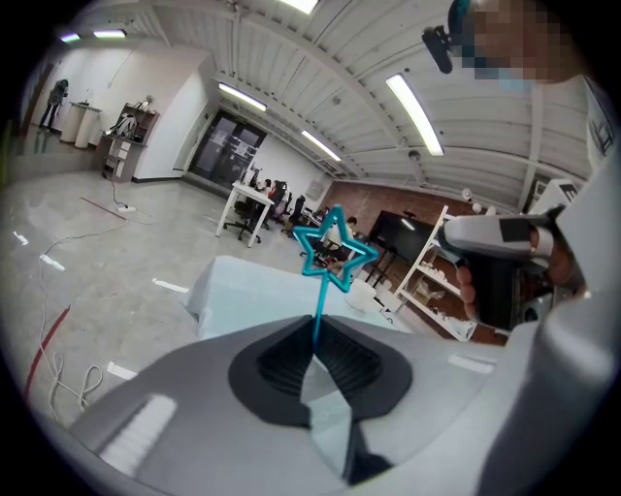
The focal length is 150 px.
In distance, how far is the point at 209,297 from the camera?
0.23 metres

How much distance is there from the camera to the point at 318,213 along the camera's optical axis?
4.81 m

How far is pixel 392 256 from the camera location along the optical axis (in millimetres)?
2475

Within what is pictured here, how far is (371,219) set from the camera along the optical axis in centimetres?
355.9

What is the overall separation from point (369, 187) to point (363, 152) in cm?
117.6

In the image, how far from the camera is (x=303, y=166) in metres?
4.77

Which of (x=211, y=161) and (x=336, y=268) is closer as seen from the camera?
(x=336, y=268)

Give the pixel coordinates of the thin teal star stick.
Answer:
[317,325]

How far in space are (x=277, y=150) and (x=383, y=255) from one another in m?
4.53

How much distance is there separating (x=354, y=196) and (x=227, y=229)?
3.67 m

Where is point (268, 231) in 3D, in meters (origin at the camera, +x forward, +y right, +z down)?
(3.447, -1.064, -0.404)

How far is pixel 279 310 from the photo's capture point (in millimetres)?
307

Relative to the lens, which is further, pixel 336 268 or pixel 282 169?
pixel 282 169

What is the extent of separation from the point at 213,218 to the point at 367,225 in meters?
3.42

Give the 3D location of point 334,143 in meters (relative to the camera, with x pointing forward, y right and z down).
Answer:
(3.467, 0.598, -2.832)

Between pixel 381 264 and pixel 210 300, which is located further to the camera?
pixel 381 264

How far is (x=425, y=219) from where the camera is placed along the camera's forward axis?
245.6 cm

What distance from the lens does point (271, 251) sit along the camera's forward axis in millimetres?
2384
